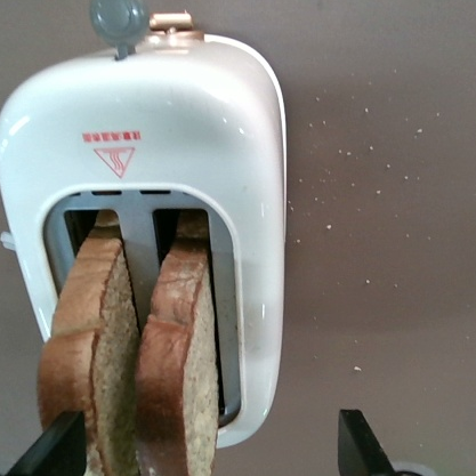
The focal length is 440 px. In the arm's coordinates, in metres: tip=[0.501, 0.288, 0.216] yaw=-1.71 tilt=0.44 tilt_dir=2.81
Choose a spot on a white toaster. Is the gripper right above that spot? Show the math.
White toaster: at (170, 128)
Going straight down, the gripper lands at: (230, 318)
Error right in the picture ≈ -0.020 m
Error up in the picture ≈ 0.092 m
Picture right, in the arm's axes = (cos(yaw), sin(yaw)) = (cos(-1.71), sin(-1.71)) = (-0.139, -0.990)
Picture up, in the arm's axes = (-sin(yaw), cos(yaw)) = (0.990, -0.139)
Move = error right · picture right + error up · picture up = -0.020 · (-0.139, -0.990) + 0.092 · (0.990, -0.139) = (0.094, 0.007) m
Target = tip + move = (0.501, 0.288) + (0.094, 0.007) = (0.595, 0.295) m
Distance to move = √(0.094² + 0.007²) = 0.094 m
Lined up (within 0.02 m)? 0.094 ≥ 0.02, so no
